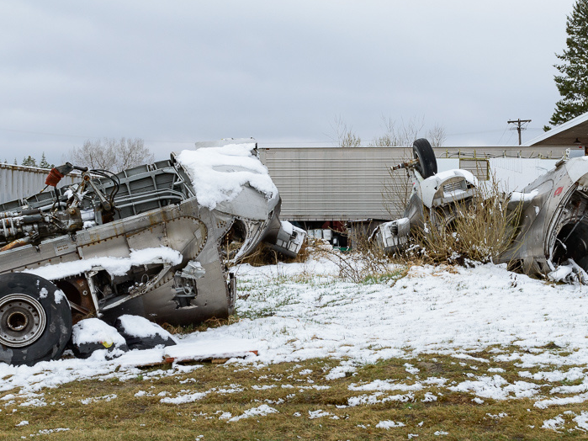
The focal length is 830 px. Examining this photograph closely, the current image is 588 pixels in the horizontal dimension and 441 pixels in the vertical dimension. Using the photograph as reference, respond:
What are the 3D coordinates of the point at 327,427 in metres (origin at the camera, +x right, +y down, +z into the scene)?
(0.23, 1.44, 5.70)

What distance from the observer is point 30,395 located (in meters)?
6.78

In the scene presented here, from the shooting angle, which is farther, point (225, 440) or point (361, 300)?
point (361, 300)

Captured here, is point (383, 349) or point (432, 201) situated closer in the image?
point (383, 349)

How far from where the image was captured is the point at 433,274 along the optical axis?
13.3 metres

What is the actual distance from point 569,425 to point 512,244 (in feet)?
27.6

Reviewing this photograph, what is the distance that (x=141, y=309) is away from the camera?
9.10 m

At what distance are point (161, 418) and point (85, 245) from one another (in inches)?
121

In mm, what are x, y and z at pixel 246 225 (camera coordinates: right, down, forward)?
(-542, 56, 9315)

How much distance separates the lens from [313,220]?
2778 centimetres

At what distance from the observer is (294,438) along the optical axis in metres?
5.48

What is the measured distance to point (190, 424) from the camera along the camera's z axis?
581 cm

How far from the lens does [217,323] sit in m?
10.0

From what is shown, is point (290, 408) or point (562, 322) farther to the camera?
point (562, 322)

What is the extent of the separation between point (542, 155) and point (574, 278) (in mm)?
16453

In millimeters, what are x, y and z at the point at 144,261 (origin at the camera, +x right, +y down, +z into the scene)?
(-1569, 431, 8623)

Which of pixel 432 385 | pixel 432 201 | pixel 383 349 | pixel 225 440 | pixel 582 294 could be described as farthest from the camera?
pixel 432 201

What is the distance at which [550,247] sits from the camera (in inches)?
510

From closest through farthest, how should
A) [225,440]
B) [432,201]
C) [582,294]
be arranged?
[225,440], [582,294], [432,201]

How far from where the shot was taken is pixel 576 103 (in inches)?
2093

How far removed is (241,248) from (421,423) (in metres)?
4.18

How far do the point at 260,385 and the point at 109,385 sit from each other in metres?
1.35

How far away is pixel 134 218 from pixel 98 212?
1.61ft
